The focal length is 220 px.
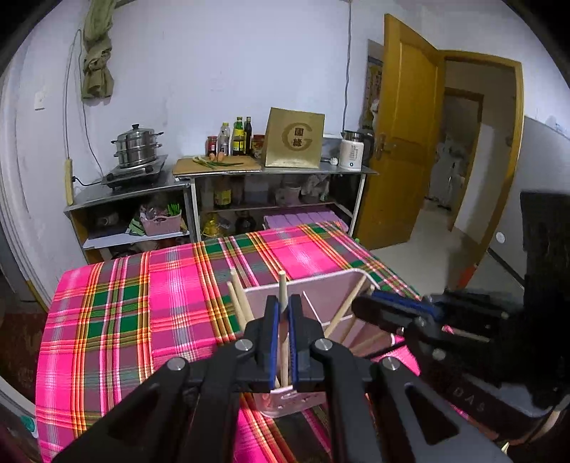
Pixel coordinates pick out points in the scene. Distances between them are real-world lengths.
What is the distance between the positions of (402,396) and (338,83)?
1796mm

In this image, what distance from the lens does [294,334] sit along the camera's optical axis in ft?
0.285

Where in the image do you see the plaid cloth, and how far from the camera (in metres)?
[178,284], 0.382 metres

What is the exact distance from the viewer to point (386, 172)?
139.2 cm

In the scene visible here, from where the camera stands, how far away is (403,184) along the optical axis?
1.529 m

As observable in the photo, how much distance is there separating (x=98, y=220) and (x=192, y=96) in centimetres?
93.3

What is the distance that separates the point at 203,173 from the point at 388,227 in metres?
1.505

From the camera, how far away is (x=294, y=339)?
84 millimetres

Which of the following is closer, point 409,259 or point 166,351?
point 166,351

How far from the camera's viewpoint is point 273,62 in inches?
42.50

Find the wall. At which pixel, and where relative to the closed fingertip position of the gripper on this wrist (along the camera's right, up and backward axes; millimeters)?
[213,71], offset (-426, 1117, -875)

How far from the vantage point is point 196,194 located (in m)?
1.077

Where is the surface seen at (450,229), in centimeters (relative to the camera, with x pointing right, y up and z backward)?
(237.3, 21.2, -240.9)

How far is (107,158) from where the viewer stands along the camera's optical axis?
1.024 meters

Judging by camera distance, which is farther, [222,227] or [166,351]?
[222,227]

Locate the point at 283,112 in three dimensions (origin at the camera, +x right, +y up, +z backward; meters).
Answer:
(0.008, 0.643, -0.926)

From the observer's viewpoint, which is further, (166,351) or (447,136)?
(447,136)

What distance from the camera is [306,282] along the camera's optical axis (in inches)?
8.98

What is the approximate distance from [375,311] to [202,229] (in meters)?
1.347
